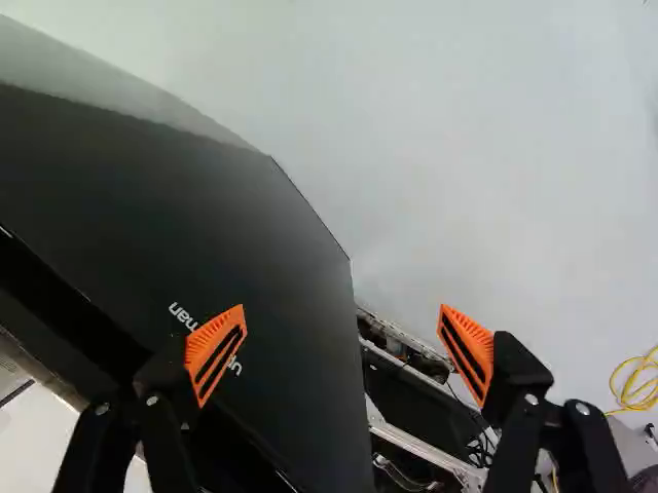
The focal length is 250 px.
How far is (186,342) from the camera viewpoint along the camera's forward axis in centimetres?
13.4

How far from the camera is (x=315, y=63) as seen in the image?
0.73 m

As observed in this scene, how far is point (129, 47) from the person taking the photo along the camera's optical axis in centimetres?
72.6

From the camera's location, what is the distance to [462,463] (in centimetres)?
49.5

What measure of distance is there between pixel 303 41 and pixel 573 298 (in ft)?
4.37

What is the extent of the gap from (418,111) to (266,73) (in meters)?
0.48

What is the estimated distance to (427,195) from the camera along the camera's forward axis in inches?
33.79

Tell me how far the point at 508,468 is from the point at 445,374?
103.5 centimetres

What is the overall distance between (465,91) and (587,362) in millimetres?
1224

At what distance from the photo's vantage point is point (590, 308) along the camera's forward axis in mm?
972

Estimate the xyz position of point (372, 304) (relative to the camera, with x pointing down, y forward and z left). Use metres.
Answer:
(0.193, 0.984, -0.136)

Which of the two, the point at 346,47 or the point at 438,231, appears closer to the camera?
the point at 346,47

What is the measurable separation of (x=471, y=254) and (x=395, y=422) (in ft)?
2.09

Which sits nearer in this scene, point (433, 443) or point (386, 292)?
point (433, 443)

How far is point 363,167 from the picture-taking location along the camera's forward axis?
2.734 ft

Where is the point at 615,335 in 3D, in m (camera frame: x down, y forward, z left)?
(0.334, 0.998, -1.165)

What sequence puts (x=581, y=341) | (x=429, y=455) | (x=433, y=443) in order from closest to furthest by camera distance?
(x=429, y=455) < (x=433, y=443) < (x=581, y=341)

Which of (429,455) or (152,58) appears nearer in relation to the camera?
(429,455)

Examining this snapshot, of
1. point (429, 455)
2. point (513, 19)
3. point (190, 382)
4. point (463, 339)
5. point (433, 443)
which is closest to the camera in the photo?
point (190, 382)

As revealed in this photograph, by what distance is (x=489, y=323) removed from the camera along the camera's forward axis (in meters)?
0.99

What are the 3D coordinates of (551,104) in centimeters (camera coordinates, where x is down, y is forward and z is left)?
(-47.1, 74.3, -65.9)

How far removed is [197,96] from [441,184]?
84.5 cm

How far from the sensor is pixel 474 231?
35.17 inches
